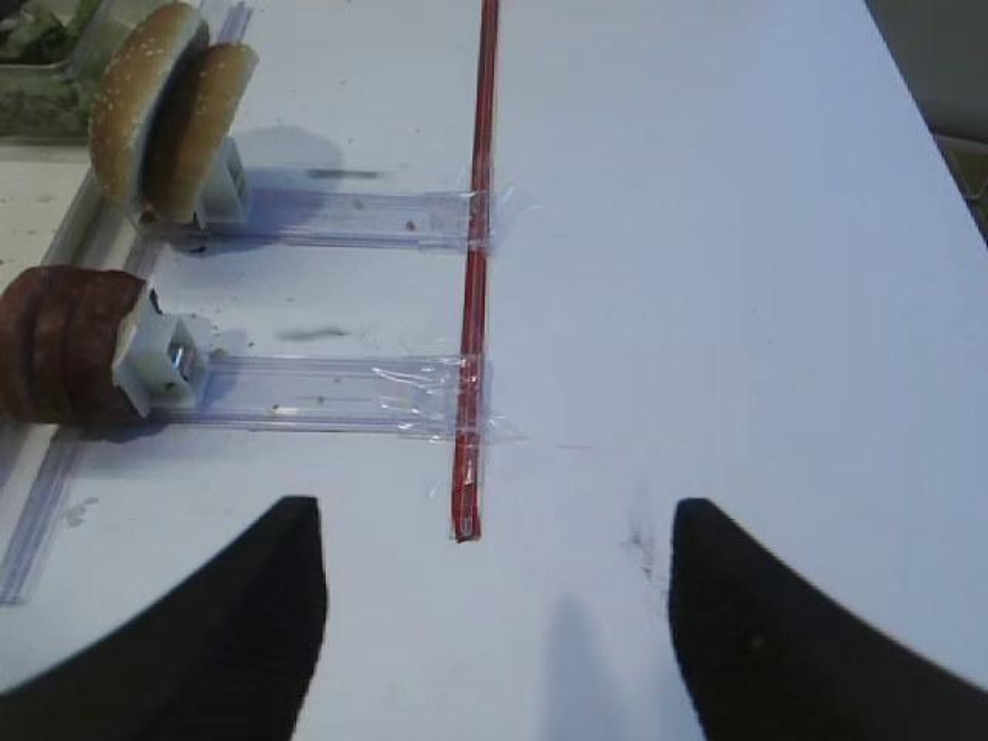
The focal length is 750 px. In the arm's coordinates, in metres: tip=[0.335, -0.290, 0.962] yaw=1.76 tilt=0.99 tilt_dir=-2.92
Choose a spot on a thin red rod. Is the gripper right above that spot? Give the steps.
Thin red rod: at (474, 263)
Going straight down, the gripper lands at: (516, 727)
Offset right in the picture: about -0.019 m
Offset up in the picture: about 0.213 m
Picture right, in the arm's axes = (cos(yaw), sin(yaw)) = (cos(1.76), sin(1.76)) = (-0.188, 0.982)
Picture up, in the arm's axes = (-sin(yaw), cos(yaw)) = (-0.982, -0.188)
Move = offset right * picture right + offset up * picture up = -0.019 * (-0.188, 0.982) + 0.213 * (-0.982, -0.188) = (-0.206, -0.059) m
Goal = tip + move = (0.335, -0.290) + (-0.206, -0.059) = (0.129, -0.349) m
Distance to move = sqrt((-0.206)^2 + (-0.059)^2) = 0.214 m
Lined up (within 0.02 m)? 0.214 >= 0.02, so no
